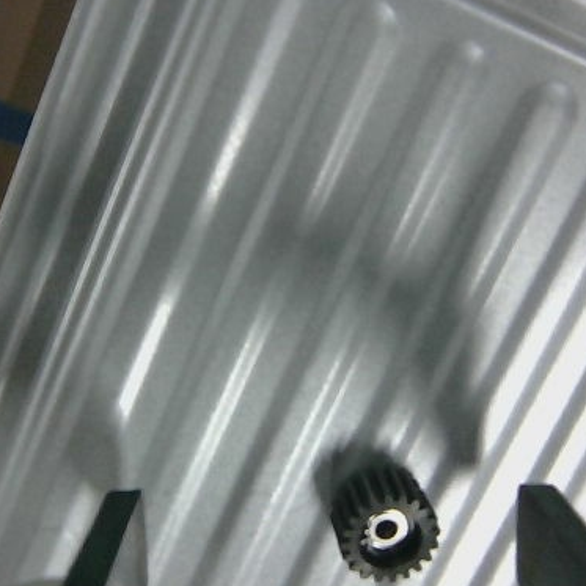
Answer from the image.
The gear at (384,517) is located 1.4 centimeters from the end effector's fingertips.
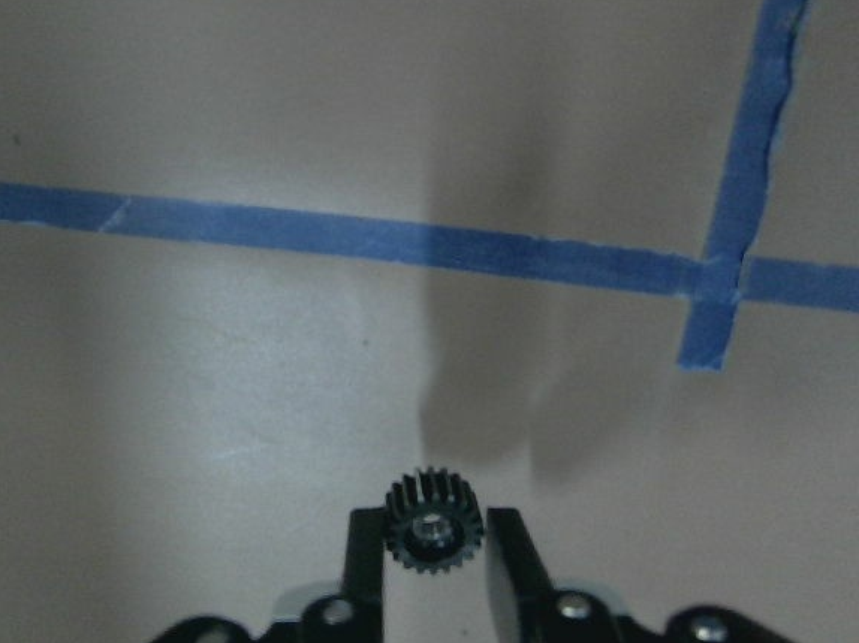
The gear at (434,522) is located 0.9 centimeters from the end effector's fingertips.
